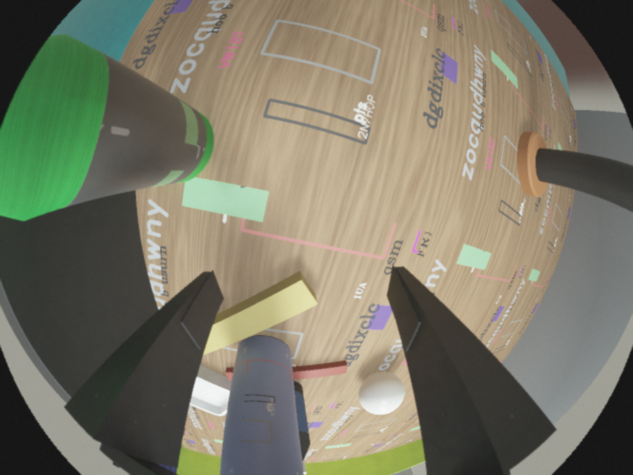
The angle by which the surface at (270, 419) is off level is 90°.
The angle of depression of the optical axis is 71°.
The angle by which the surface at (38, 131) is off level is 67°.
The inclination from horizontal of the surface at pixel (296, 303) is 0°.
